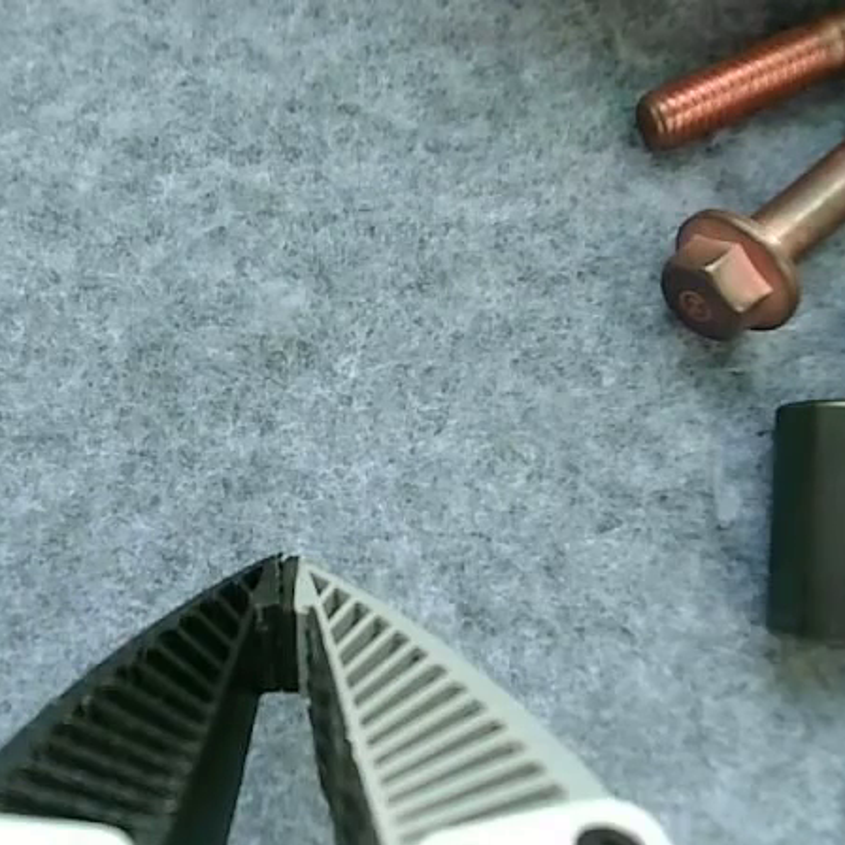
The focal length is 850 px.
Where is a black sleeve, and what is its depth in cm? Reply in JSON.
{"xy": [840, 519], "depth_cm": 11.7}
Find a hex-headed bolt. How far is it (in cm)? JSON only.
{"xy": [734, 272], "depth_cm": 12.0}
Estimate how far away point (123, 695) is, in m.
0.094
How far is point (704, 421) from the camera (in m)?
0.133
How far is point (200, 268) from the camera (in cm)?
13.6
